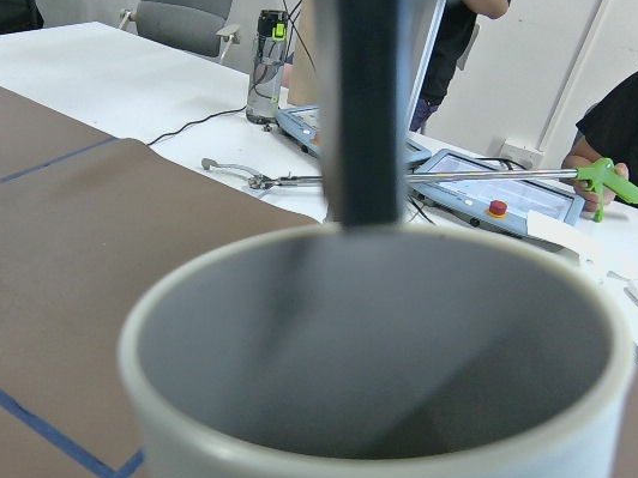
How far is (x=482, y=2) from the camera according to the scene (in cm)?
146.4

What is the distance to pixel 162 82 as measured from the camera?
4.341 feet

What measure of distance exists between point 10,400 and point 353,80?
0.427m

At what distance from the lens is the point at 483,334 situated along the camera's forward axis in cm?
11.8

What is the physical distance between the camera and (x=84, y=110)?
111.6 centimetres

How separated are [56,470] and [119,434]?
1.89 inches

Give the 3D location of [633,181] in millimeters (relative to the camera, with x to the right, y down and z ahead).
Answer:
(718, -132, 1291)

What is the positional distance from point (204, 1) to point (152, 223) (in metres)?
2.026

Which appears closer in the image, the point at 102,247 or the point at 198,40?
the point at 102,247

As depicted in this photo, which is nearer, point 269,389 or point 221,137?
point 269,389

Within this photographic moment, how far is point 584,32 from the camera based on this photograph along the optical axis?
212.6 centimetres

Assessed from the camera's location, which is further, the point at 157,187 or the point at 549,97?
the point at 549,97

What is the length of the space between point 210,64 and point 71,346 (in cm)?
116.9

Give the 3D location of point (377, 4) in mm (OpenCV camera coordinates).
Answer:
(10, -42, 100)

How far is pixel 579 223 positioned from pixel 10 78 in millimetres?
1219

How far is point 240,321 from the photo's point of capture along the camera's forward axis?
0.116m

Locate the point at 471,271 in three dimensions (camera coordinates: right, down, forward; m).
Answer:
(0.031, 0.007, 0.115)

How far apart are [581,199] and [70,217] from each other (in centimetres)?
91.1

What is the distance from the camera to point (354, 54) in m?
0.103

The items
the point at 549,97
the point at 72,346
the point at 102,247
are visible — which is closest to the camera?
the point at 72,346

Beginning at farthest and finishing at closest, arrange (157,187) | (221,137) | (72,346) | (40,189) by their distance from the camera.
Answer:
(221,137) → (157,187) → (40,189) → (72,346)

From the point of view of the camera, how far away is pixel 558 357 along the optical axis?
110 mm

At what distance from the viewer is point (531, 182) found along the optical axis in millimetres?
1110
